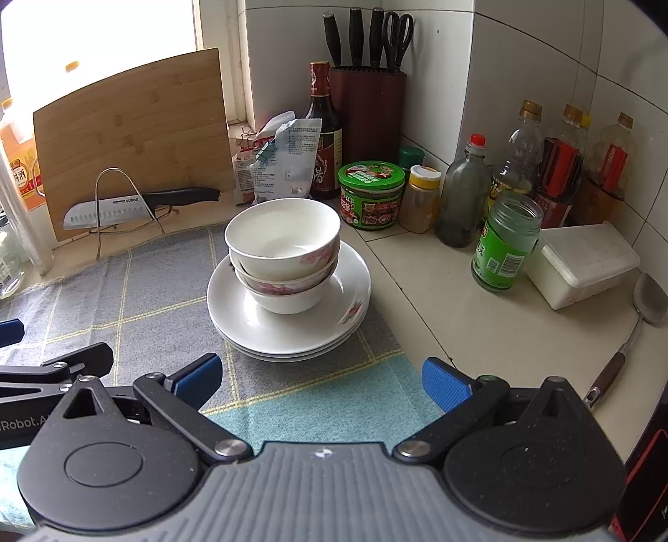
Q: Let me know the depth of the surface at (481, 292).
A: 15.0 in
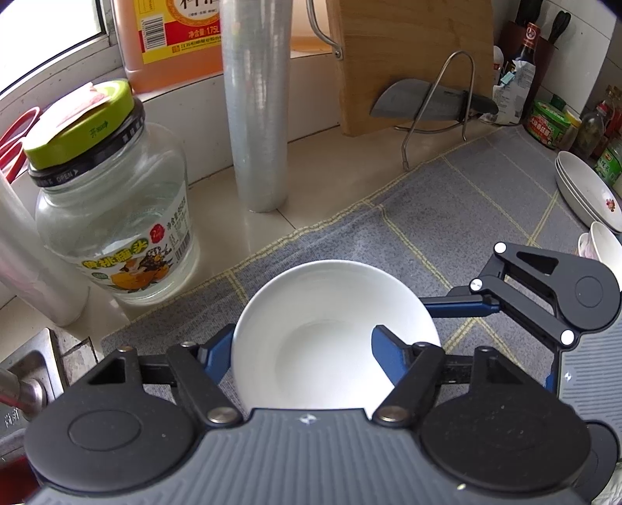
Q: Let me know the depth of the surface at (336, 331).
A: 6.6 in
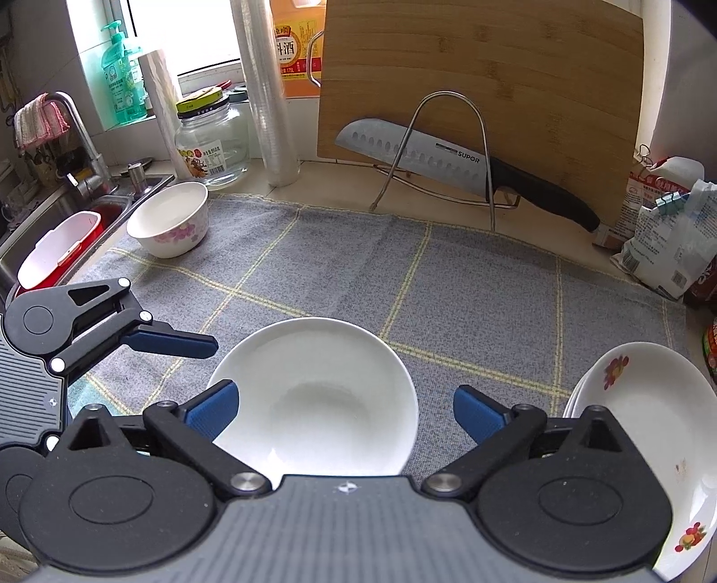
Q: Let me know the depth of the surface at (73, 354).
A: 4.6 in
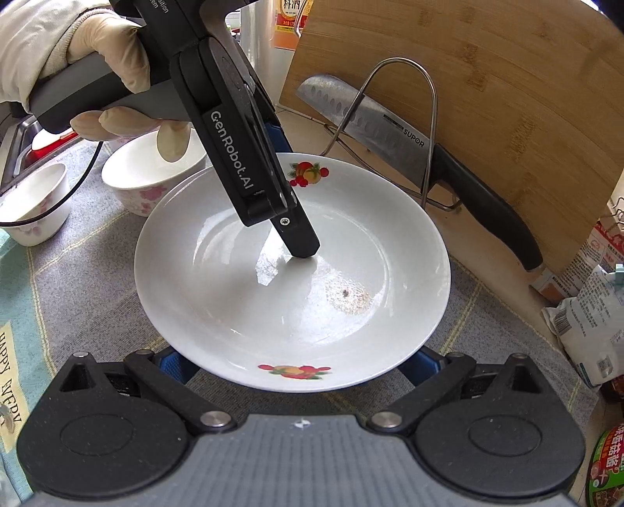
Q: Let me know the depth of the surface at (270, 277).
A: 6.3 in
